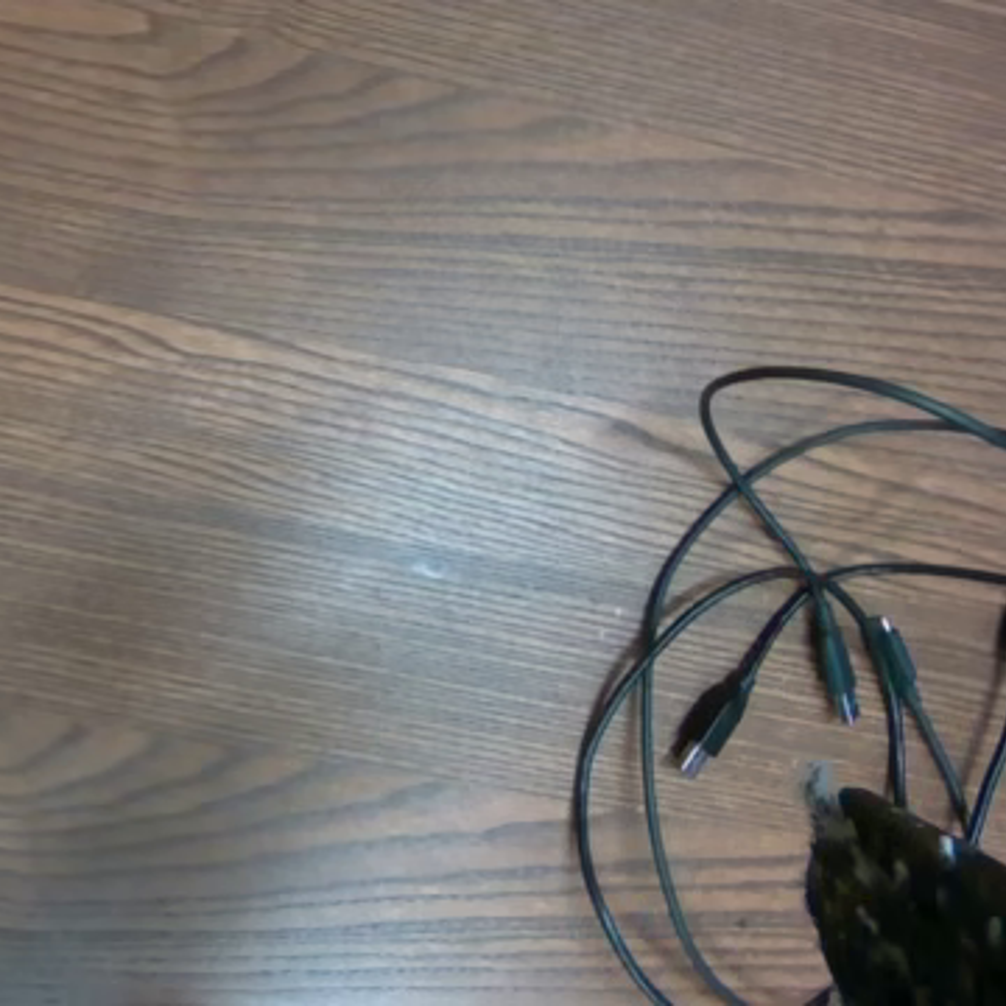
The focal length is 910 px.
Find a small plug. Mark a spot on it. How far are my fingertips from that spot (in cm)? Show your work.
Where the fingertips would meet: at (374, 826), depth ≈ 9.5 cm
Small plug: at (719, 711), depth ≈ 36.7 cm
Ahead = object depth - fingertip depth = 36.7 - 9.5 = 27.2 cm
Right of the fingertips ≈ 13.7 cm
Down from the fingertips ≈ 5.0 cm
Distance = √(ahead² + right² + down²) = √(27.2² + 13.7² + 5.0²) = 30.9 cm
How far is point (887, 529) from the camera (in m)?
0.388
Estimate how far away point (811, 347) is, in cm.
39.0
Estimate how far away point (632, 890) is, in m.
0.366
